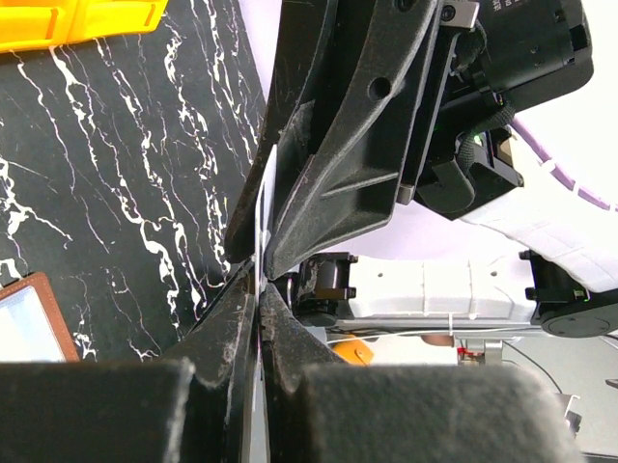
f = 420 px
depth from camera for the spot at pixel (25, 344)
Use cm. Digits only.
25.4
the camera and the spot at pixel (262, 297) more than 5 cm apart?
yes
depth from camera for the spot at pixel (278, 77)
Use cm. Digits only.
17.2
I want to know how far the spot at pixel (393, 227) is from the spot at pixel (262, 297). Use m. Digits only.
0.689
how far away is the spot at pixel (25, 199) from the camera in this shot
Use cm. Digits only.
27.4
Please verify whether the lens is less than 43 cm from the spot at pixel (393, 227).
no
